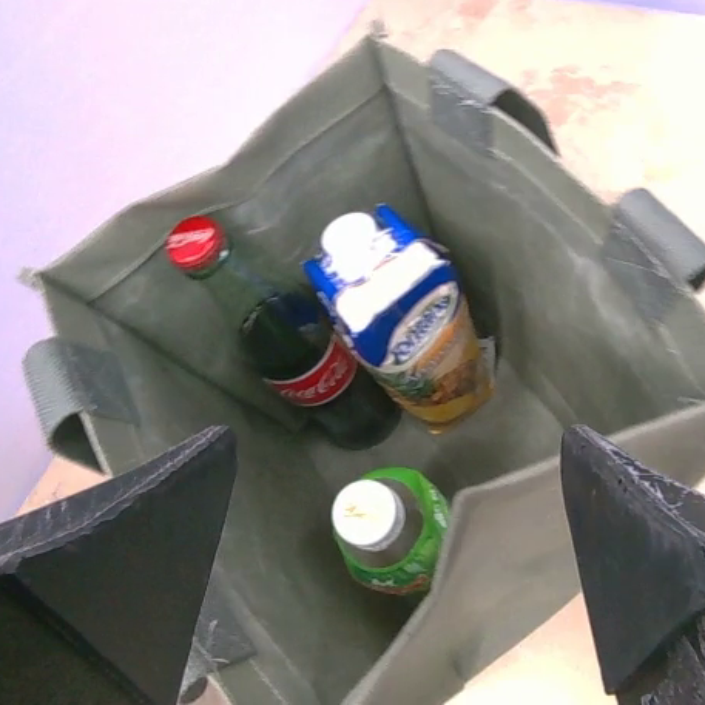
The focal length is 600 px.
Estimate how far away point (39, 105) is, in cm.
47.7
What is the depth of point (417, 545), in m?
0.296
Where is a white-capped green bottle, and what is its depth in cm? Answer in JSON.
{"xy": [389, 516], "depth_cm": 27.5}
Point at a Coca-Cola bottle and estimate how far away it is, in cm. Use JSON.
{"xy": [290, 343], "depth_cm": 35.9}
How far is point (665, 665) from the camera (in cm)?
8.6
